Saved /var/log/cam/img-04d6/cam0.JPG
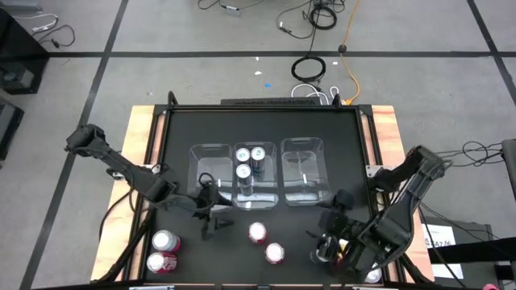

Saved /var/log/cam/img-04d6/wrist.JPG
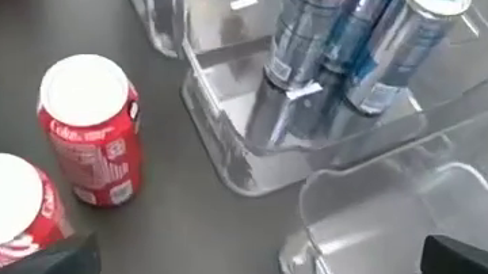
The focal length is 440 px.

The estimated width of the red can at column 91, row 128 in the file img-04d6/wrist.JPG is 5.8 centimeters.
